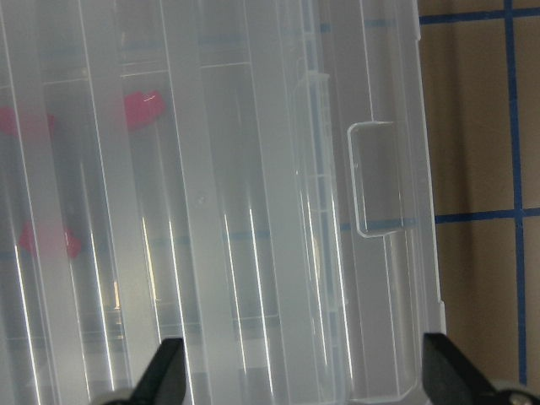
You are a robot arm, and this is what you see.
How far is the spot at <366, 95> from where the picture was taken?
approx. 47.1 cm
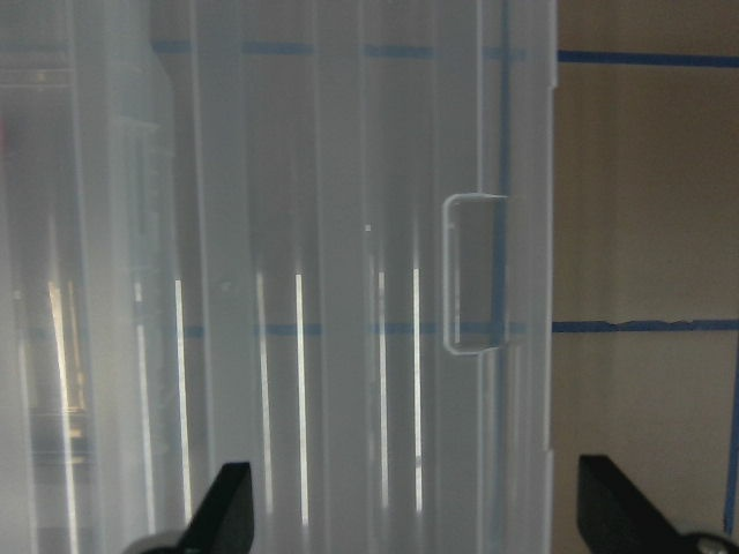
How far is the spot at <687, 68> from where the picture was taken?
approx. 47.8 cm
